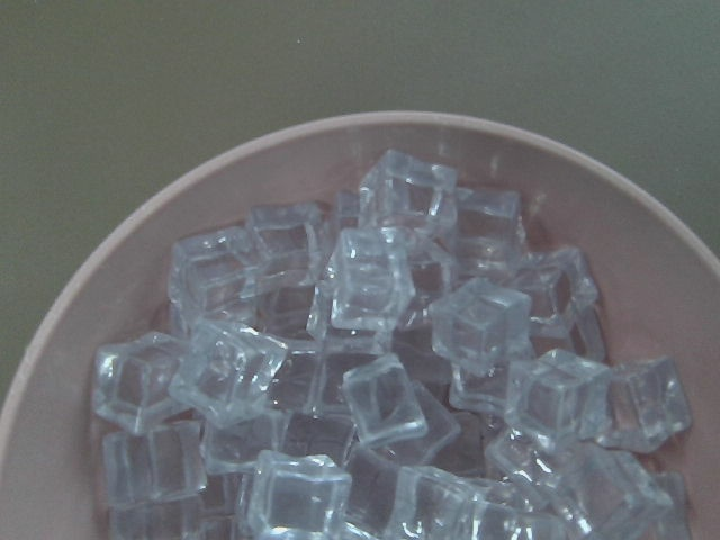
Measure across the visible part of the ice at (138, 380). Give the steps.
True size ≈ 2.8 cm
Endpoints: (138, 339), (140, 433)
Size in the image = √((140 − 138)² + (433 − 339)²) = 94 px
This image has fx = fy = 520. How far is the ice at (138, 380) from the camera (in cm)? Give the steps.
Depth = focal length × true size ÷ size in the image = 520 × 2.8 ÷ 94 = 15.5 cm
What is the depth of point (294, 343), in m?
0.17
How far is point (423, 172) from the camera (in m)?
0.15
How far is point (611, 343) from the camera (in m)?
0.17
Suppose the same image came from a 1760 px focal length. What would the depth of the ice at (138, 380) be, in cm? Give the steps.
Depth = focal length × true size ÷ size in the image = 1760 × 2.8 ÷ 94 = 52.4 cm
